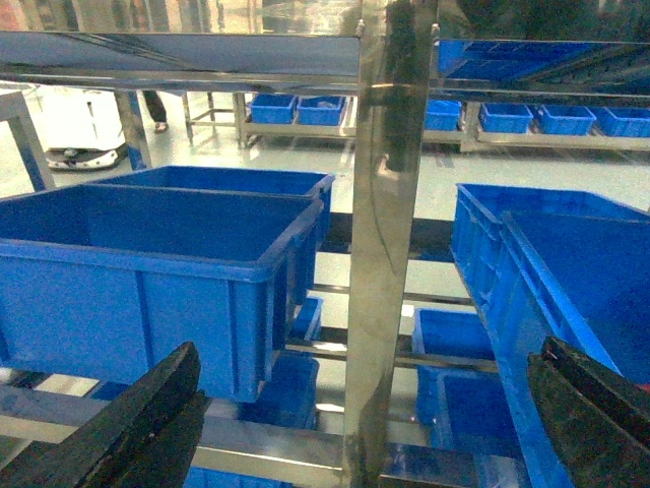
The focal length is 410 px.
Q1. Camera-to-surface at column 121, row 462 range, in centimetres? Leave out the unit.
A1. 6.8

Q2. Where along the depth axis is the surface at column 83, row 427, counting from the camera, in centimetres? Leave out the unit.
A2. 7.1

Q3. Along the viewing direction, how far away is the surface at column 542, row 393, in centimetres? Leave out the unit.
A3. 9.9

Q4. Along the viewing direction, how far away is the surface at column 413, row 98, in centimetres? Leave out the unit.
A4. 21.9

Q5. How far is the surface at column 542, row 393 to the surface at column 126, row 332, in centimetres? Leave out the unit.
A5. 44.8

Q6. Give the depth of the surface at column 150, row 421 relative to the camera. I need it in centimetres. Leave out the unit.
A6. 7.6

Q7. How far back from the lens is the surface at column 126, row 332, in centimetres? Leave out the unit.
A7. 44.7

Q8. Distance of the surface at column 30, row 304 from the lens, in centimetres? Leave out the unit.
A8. 45.7

